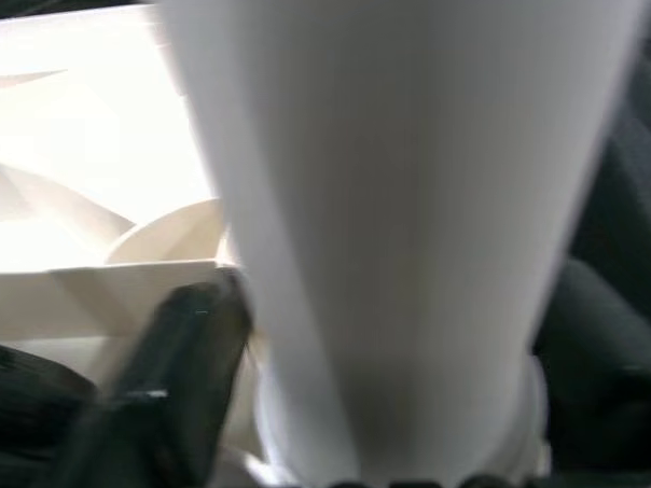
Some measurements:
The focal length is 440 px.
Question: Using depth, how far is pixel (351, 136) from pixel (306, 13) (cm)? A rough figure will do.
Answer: Around 1 centimeter

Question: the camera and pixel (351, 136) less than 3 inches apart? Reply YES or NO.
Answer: YES

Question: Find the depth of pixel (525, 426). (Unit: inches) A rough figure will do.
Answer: Around 3 inches

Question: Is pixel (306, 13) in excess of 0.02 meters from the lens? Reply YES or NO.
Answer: YES

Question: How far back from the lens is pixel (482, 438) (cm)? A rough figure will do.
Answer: Around 7 centimeters

